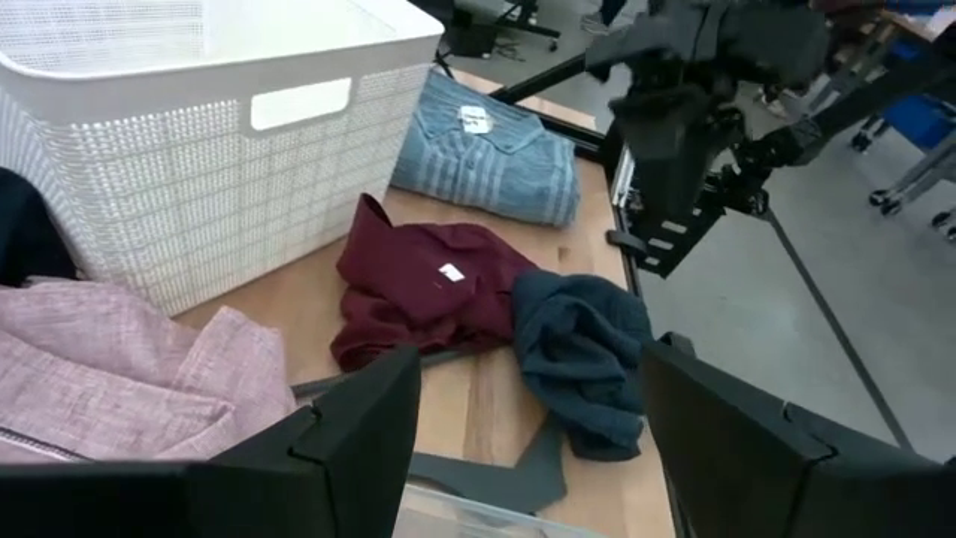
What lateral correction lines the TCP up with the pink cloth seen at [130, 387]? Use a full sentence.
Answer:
The lateral shift required before the jaws line up with the pink cloth is 20.7 centimeters to the left.
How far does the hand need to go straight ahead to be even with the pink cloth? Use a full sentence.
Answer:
The approach-axis offset between the TCP and the pink cloth is 13.3 centimeters.
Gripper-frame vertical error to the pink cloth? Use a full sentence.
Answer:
The up/down offset of the pink cloth from the tool axis, in the end effector's frame, is 9.6 centimeters down.
